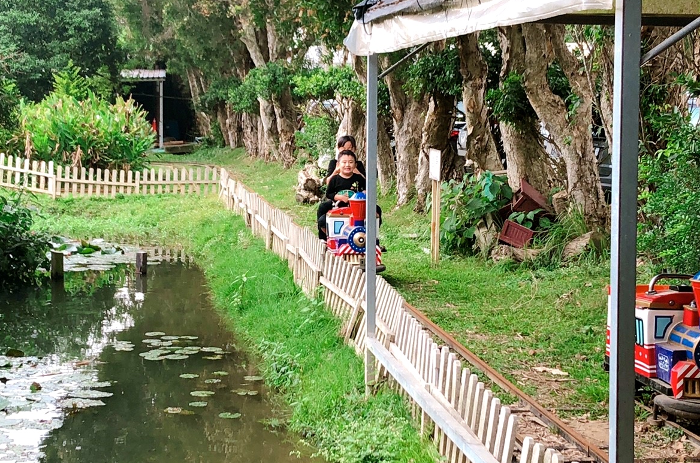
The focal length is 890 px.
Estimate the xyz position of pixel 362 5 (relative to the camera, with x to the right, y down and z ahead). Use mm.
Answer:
(93, -1636, 6410)

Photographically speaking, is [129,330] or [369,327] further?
[129,330]

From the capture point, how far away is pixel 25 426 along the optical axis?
7141 millimetres

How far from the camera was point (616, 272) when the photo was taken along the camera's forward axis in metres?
3.23

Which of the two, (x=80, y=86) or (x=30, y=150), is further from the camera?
(x=80, y=86)

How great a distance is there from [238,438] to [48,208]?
14892 mm

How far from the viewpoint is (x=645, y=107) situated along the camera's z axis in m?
9.54

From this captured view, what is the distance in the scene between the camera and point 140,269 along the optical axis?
550 inches

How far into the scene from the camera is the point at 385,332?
6.73m

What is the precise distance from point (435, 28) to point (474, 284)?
5921 millimetres

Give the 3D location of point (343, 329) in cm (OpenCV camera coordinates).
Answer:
(-7, 92, 835)

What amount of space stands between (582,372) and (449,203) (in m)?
5.82

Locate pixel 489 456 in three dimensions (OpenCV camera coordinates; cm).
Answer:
(70, 112, 443)

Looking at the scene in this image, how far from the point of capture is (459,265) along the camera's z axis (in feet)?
37.5

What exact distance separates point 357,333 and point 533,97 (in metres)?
4.56

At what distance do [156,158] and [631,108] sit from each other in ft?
107

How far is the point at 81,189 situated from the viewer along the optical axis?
21984 millimetres

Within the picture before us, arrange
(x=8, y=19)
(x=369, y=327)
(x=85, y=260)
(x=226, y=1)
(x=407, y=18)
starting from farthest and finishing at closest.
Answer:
(x=8, y=19) > (x=226, y=1) > (x=85, y=260) > (x=369, y=327) > (x=407, y=18)

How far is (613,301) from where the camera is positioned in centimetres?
328

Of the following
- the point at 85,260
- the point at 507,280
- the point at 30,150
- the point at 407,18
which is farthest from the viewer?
the point at 30,150

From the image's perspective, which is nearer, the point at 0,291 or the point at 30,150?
the point at 0,291

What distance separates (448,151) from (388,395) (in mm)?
9275

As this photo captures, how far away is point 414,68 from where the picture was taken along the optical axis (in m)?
13.9
